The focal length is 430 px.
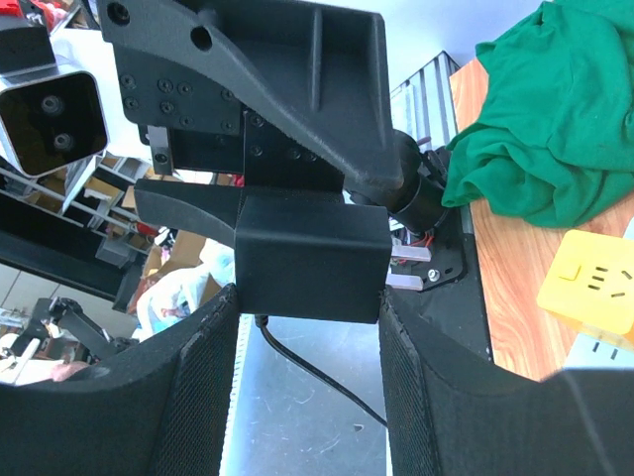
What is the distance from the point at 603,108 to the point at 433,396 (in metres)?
0.41

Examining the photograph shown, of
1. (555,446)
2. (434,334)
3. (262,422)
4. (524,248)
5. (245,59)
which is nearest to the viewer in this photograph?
(555,446)

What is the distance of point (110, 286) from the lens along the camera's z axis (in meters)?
3.76

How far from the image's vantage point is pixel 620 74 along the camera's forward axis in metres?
0.37

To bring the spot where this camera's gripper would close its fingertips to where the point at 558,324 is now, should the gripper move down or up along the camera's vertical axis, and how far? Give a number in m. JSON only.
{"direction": "down", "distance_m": 0.055}

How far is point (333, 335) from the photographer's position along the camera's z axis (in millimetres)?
583

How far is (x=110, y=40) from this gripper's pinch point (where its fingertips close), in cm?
11.3

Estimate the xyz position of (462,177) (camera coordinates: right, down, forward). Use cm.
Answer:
(16.4, -6.9, 47.6)

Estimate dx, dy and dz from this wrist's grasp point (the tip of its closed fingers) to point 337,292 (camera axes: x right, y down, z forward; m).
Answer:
(0.009, -0.002, -0.013)

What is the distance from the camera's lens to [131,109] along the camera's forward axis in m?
0.18

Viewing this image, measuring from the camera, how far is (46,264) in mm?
3567

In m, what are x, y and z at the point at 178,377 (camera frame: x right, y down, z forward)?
(-0.026, 0.027, 0.082)

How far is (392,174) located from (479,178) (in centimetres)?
33.8

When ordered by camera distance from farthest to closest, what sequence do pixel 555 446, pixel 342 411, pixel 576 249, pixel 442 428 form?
pixel 342 411 > pixel 576 249 > pixel 442 428 > pixel 555 446

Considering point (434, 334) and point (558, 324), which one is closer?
point (434, 334)

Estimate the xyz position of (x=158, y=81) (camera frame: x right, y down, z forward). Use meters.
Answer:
(-0.064, -0.063, 0.174)

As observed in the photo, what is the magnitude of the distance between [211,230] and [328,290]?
79 mm

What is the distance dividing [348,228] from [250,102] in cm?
5.1

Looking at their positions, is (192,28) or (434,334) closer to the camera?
(434,334)

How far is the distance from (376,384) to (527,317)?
0.19 meters

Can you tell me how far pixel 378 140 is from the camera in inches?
4.84

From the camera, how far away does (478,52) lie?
1.846 feet

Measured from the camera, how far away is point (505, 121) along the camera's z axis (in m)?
0.43

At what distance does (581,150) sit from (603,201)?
4.8 centimetres

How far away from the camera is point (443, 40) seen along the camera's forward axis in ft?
2.16

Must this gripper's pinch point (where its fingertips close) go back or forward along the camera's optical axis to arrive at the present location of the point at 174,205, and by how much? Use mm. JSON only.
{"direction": "forward", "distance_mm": 46}
